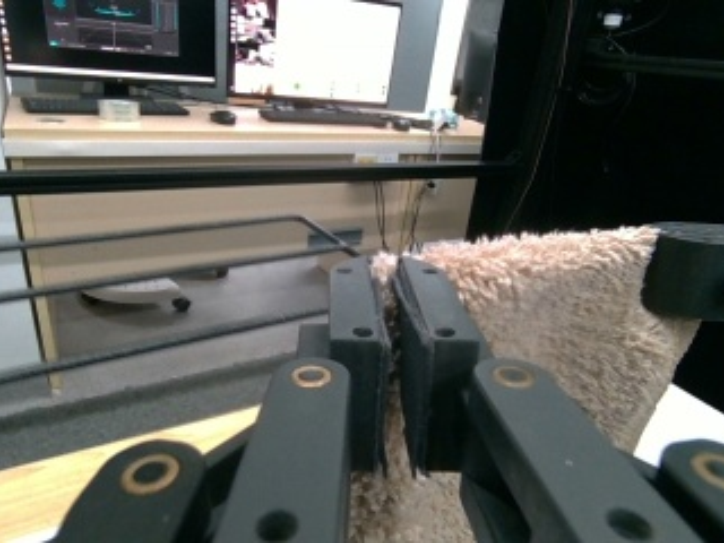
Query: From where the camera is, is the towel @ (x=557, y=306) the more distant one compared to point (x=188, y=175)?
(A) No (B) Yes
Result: A
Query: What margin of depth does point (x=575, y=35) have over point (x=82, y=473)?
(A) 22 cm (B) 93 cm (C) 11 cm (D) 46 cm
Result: B
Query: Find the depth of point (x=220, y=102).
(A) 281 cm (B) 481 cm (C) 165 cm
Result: C
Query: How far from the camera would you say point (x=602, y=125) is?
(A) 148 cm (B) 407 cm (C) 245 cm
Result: A
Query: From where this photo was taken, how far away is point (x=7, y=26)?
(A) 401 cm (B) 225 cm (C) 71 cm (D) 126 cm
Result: D
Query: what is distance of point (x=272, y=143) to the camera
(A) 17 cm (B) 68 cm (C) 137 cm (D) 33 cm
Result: C
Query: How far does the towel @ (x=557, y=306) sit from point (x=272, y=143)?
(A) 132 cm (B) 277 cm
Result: A
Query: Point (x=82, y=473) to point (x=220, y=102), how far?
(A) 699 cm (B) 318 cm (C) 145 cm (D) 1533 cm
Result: C
